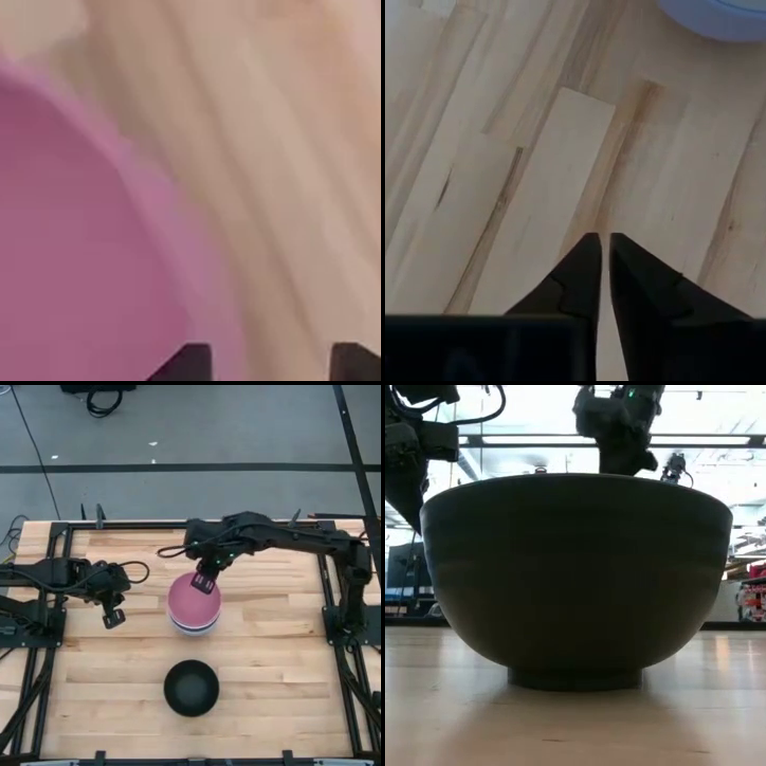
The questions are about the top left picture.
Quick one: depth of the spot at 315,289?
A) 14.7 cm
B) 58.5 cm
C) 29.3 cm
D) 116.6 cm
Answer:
C
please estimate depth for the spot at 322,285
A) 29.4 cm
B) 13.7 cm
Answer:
A
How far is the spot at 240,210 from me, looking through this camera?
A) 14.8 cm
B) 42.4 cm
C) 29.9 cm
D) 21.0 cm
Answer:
C
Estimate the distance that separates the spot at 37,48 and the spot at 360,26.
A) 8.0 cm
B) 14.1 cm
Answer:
B
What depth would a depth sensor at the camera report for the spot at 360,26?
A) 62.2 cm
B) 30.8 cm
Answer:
B
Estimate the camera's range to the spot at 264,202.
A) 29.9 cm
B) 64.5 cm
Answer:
A
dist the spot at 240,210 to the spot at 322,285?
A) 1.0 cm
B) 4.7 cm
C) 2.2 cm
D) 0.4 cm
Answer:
B
